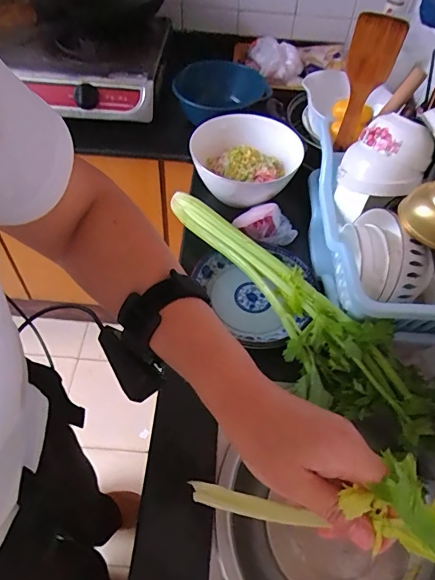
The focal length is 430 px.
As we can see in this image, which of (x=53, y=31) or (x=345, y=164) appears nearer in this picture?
(x=345, y=164)

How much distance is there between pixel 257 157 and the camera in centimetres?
82.8

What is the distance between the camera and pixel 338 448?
0.867 feet

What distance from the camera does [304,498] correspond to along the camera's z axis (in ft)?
0.907

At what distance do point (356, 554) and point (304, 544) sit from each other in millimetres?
72

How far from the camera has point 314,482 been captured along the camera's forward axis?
0.273 metres

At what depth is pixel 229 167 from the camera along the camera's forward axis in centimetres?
83.4

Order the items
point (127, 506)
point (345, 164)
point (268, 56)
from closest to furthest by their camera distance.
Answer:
point (345, 164), point (268, 56), point (127, 506)

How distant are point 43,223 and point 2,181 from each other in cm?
8.0

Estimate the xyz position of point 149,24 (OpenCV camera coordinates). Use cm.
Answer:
(-16.9, -66.5, 107.7)

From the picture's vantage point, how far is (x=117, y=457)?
1.367 metres

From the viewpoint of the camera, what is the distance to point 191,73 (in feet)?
3.558

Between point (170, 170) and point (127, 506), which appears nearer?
point (170, 170)

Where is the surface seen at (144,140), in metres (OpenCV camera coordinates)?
(-0.174, -0.354, 1.020)

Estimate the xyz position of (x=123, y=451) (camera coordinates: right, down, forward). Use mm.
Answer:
(-303, 519, 1383)

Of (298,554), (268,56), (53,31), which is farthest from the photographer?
(268,56)

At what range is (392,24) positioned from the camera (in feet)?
1.918

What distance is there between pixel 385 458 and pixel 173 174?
2.873 ft

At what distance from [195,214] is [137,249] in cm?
41.9

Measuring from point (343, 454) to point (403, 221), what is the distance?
40.2 centimetres

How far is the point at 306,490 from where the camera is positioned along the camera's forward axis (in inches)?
10.77

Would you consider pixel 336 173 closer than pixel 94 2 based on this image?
Yes
